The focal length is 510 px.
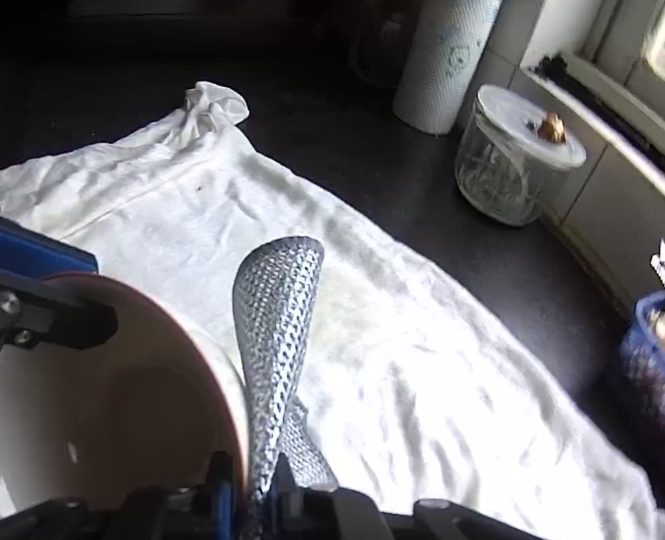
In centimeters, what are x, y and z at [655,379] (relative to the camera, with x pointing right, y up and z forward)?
(21.1, -6.0, 27.8)

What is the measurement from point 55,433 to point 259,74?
46.1cm

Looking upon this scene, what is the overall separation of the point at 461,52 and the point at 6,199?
0.419m

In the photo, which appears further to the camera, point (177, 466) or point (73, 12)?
point (73, 12)

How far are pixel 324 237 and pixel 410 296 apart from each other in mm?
68

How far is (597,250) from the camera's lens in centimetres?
42.1

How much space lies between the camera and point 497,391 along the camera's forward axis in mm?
281

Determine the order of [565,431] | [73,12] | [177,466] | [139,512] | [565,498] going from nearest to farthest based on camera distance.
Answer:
[139,512] → [177,466] → [565,498] → [565,431] → [73,12]

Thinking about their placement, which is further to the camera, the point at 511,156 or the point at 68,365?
the point at 511,156

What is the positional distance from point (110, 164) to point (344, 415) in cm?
23.2

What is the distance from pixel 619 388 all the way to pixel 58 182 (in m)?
0.400

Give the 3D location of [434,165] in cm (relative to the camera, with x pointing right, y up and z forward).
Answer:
(9.8, 10.0, 47.2)

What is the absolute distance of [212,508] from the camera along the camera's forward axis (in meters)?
0.092

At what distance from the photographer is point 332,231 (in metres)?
0.342

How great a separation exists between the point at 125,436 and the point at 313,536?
0.279 feet

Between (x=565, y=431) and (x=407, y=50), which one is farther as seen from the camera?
(x=407, y=50)

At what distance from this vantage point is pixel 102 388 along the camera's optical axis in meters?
0.148

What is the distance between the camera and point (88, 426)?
0.148 metres

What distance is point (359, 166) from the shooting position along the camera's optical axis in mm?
428

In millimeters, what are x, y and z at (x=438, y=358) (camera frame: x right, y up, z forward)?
(62, -49, 288)

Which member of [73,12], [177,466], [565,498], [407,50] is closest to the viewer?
[177,466]

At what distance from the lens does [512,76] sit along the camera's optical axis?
0.483 m

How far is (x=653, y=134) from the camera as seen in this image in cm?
40.2
